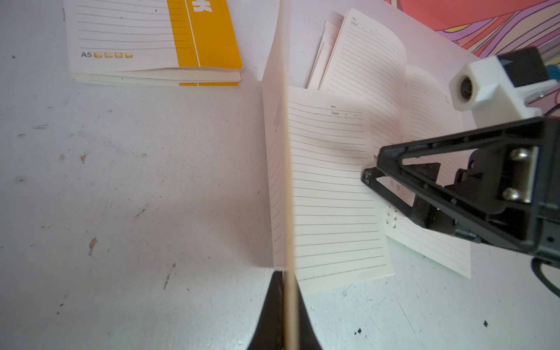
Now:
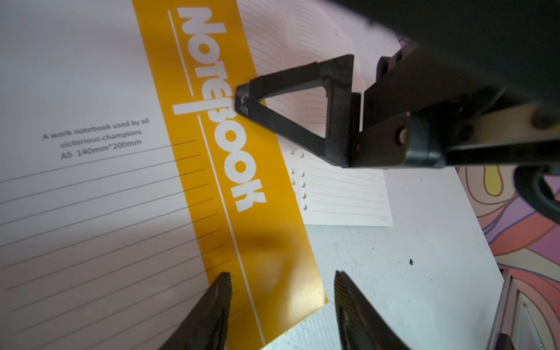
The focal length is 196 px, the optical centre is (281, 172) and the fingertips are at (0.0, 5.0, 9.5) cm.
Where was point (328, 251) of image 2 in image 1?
[404, 267]
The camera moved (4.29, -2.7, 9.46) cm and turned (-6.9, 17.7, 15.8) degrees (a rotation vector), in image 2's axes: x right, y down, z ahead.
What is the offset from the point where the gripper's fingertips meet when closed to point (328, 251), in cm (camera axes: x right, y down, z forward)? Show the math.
Same point in image 1: (404, 267)
Lens distortion: small
Without the rotation = (404, 267) rotated by (6.9, -17.7, -15.8) degrees = (343, 206)
Disparity in y = 206 - 251 = -45 px
Pixels from centre = 206 - 172 = 34 px
Depth = (focal length · move down - pixels from centre · move ahead) / disparity = (196 · (-2.7) - 34 · 9.46) / (-45) = (-529.2 - 321.64) / (-45) = -850.84 / (-45) = 18.9 cm
Right of the camera ≈ 4.5 cm
Down from the camera ≈ 7.1 cm
From the fingertips = (right, down, depth) - fingertips = (4.5, 7.1, 18.9) - (0.0, 5.0, 9.5) = (4.5, 2.1, 9.4) cm
Would the fingertips close on that exact spot? no
